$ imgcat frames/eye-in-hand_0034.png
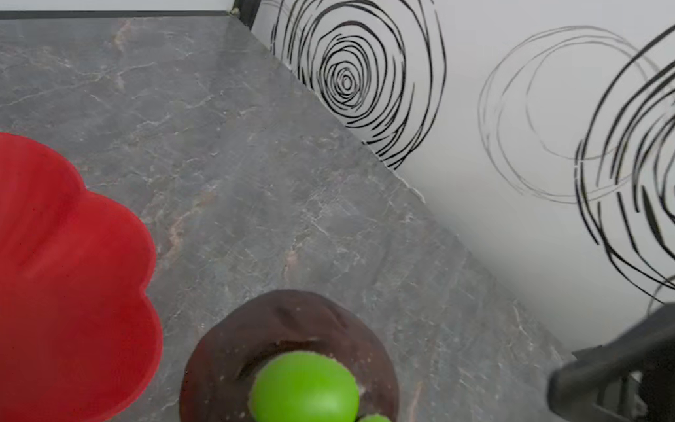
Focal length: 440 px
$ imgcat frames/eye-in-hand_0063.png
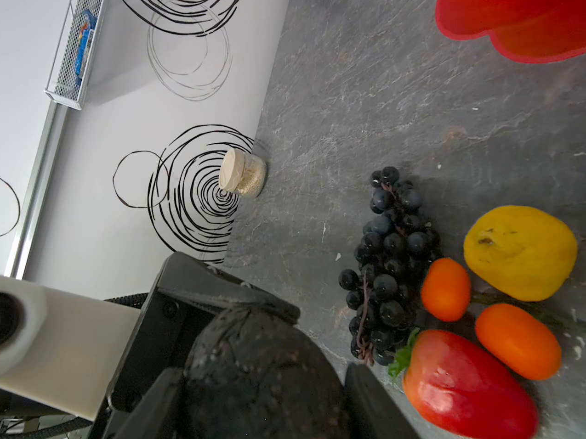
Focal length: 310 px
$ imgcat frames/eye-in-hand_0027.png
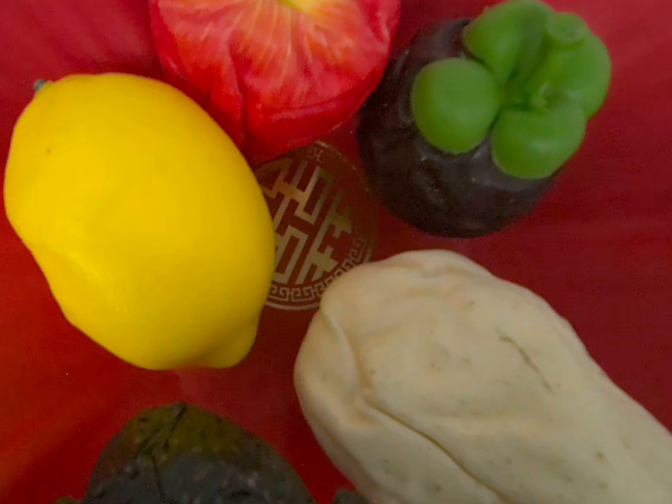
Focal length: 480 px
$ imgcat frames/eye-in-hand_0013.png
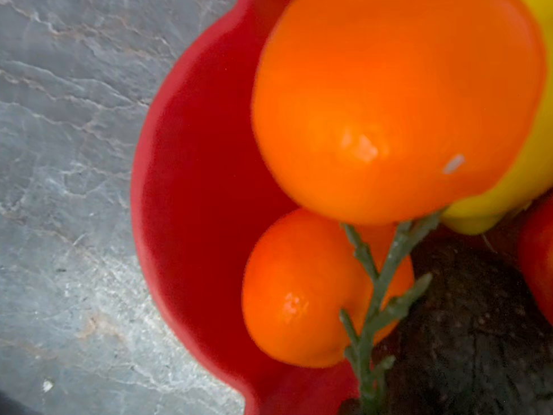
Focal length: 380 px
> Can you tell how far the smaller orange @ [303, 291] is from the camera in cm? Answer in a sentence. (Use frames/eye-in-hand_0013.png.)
The z-distance from the camera to the smaller orange @ [303, 291] is 8.3 centimeters.
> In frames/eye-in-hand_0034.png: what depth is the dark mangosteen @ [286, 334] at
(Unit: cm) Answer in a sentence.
The camera is separated from the dark mangosteen @ [286, 334] by 10.9 centimeters.
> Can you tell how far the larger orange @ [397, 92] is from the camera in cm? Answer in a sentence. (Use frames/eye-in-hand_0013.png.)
The distance from the camera to the larger orange @ [397, 92] is 5.4 centimeters.
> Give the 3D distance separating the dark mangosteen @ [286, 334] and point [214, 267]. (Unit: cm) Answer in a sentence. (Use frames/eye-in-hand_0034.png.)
The dark mangosteen @ [286, 334] and point [214, 267] are 29.2 centimeters apart.
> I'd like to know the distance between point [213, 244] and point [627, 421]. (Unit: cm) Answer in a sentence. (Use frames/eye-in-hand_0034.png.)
As the crow flies, point [213, 244] to point [627, 421] is 32.8 centimeters.
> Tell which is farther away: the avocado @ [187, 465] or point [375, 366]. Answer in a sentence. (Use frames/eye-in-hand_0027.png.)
Ranking the avocado @ [187, 465] and point [375, 366] by depth, the farther comes out as point [375, 366].
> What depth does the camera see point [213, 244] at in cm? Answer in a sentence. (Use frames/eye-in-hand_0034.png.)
Point [213, 244] lies at roughly 40.0 centimeters from the camera.
